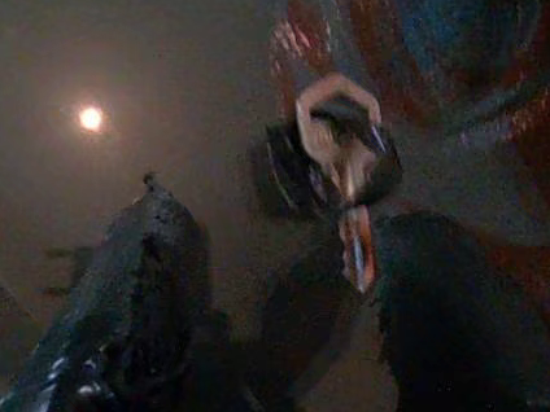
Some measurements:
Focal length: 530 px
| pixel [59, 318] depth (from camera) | 7.0 centimetres |
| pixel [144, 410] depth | 6.7 centimetres |
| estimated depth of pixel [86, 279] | 7.5 centimetres |
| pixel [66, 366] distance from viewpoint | 6.1 centimetres |
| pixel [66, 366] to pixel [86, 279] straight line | 1.6 centimetres |
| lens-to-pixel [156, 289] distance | 7.6 centimetres |
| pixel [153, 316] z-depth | 7.2 centimetres |
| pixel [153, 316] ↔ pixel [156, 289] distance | 0.5 centimetres |
